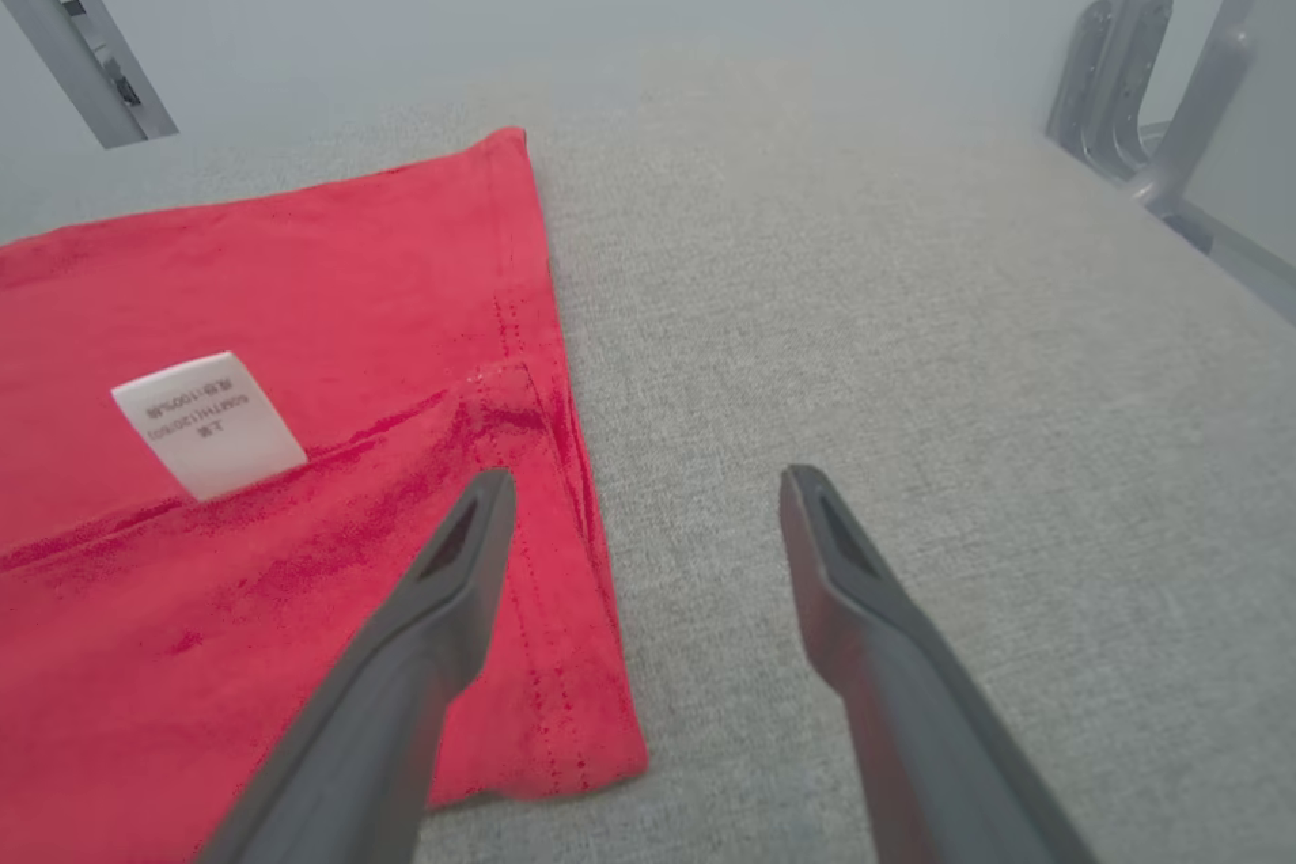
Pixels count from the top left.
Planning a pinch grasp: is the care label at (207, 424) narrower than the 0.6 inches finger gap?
no
